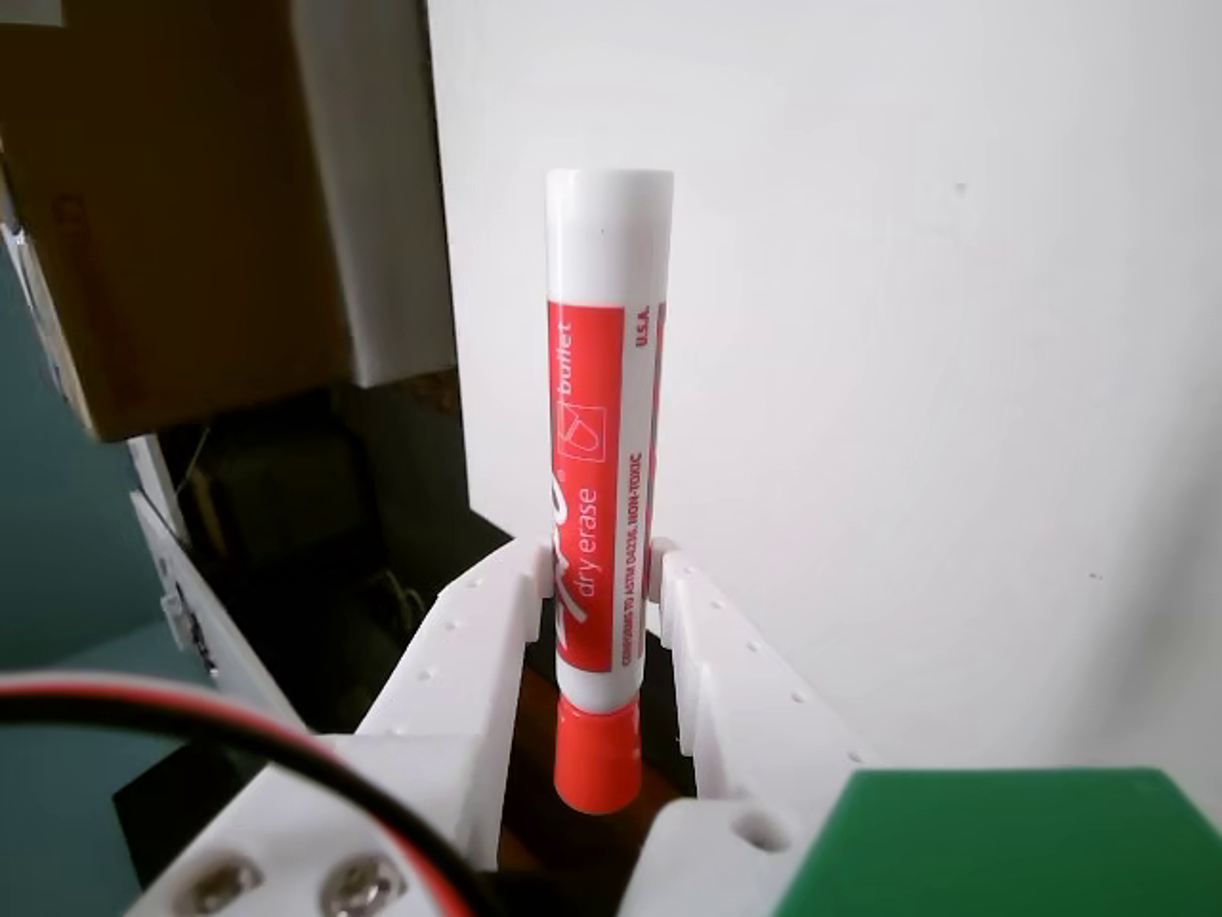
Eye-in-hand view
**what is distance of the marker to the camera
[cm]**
Roughly 13.2 cm

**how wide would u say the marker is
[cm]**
Roughly 2.1 cm

